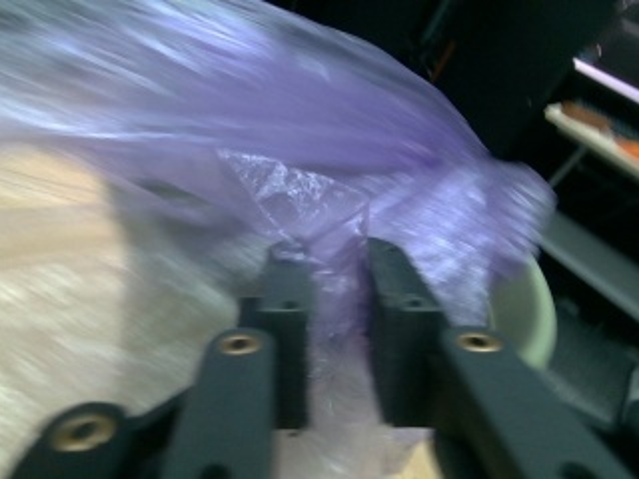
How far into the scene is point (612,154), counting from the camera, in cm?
about 124.8 cm
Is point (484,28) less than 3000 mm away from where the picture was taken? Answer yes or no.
yes
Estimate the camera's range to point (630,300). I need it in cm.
about 168.9 cm
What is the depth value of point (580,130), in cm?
about 128.7 cm
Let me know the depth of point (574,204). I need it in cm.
about 182.2 cm
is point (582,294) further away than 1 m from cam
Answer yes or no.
yes
